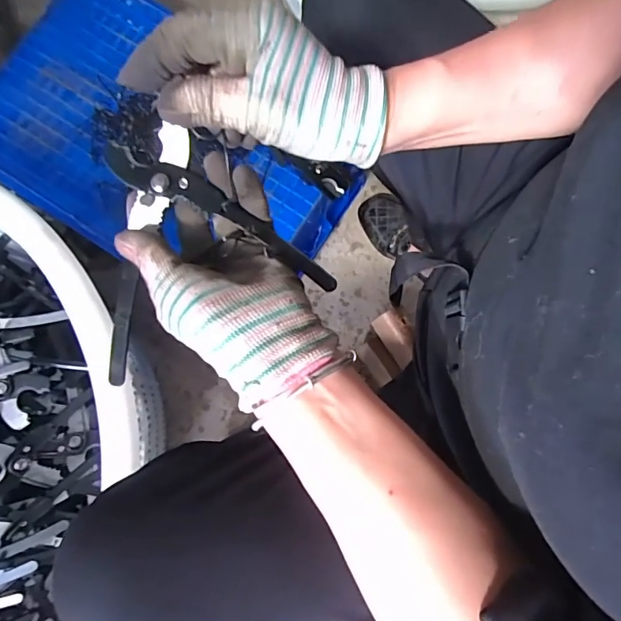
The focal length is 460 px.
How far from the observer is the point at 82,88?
640 mm

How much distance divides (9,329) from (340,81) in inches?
17.01

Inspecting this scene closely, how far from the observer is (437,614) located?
8.51 inches

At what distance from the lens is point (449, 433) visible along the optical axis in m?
0.31

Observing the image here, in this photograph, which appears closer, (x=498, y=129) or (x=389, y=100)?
(x=389, y=100)

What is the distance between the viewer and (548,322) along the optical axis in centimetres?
17.3

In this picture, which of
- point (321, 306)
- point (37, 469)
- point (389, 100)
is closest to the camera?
point (389, 100)

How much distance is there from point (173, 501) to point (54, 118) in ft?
1.90

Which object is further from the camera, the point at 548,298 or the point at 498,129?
the point at 498,129

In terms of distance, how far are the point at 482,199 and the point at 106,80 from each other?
55.4 centimetres

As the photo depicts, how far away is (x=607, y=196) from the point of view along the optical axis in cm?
16.5

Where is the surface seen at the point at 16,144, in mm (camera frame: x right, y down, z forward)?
(-404, -229, 633)

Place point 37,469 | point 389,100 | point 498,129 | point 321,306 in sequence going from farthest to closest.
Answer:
point 321,306
point 37,469
point 498,129
point 389,100

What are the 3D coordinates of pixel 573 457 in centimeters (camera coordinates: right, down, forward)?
(8.6, 4.8, 15.1)

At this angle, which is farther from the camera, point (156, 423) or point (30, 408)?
point (156, 423)

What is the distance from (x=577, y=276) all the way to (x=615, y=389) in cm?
4.3

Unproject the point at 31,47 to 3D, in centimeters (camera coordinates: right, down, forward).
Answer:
(-40.1, -37.9, 66.2)

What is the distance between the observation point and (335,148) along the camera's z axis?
10.07 inches

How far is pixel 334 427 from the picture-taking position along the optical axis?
0.759 feet

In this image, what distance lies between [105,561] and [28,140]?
584 mm

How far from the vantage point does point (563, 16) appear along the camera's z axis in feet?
0.84

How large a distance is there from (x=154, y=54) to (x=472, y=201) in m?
0.28

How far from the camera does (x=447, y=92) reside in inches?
10.23
